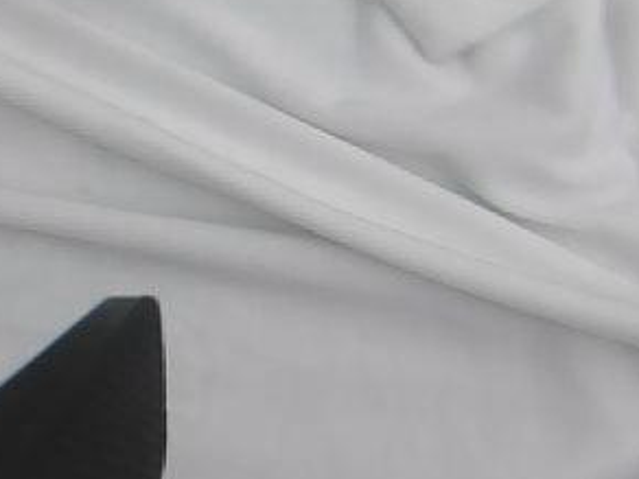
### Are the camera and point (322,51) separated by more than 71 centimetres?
no

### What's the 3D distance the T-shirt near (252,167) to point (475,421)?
10.1 centimetres

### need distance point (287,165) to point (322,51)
3.7 centimetres

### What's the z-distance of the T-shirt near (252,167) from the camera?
33.6 centimetres

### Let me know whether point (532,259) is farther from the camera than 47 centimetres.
no

